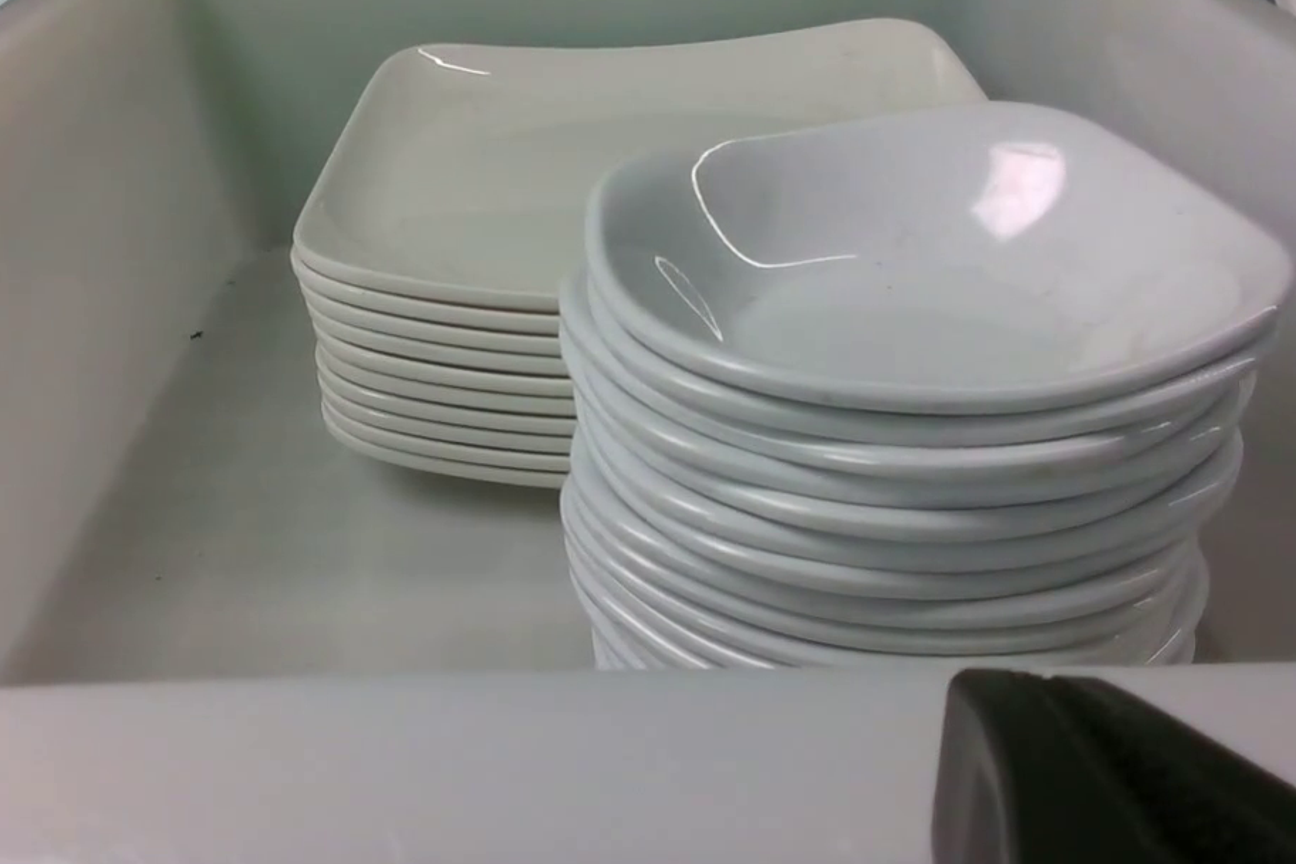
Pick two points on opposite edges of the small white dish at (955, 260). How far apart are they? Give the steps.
True size ≈ 12.1 cm
Edge pixels: (603, 307), (1254, 225)
Size in the image = √((1254 - 603)² + (307 - 225)²) = 656 px
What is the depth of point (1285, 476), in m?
0.312
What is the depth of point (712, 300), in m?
0.281
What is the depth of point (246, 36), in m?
0.563
